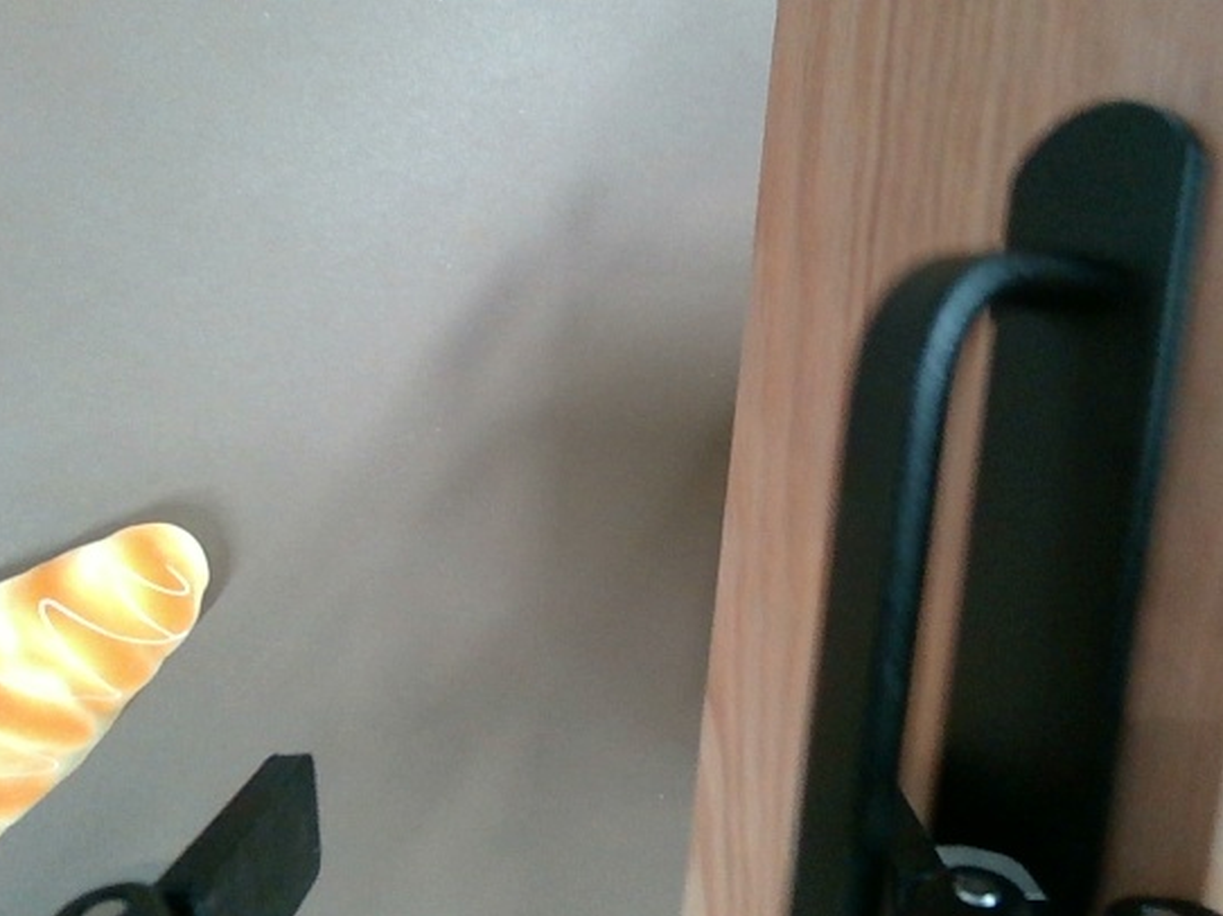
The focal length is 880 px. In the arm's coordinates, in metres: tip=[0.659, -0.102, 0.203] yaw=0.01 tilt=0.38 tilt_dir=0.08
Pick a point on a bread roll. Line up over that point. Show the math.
Bread roll: at (41, 680)
Spot straight below the gripper: (413, 510)
Gap right in the picture ≈ -0.123 m
Gap up in the picture ≈ -0.037 m
Picture right, in the arm's axes = (cos(yaw), sin(yaw)) = (cos(0.01), sin(0.01)) = (1.000, 0.010)
Picture up, in the arm's axes = (-sin(yaw), cos(yaw)) = (-0.010, 1.000)
Move = gap right × picture right + gap up × picture up = -0.123 × (1.000, 0.010) + (-0.037) × (-0.010, 1.000) = (-0.123, -0.038) m
Target = tip + move = (0.659, -0.102) + (-0.123, -0.038) = (0.536, -0.140) m
Distance to move = √((-0.123)² + (-0.038)²) = 0.129 m
Lined up before moving (within 0.02 m)? 0.129 ≥ 0.02, so no
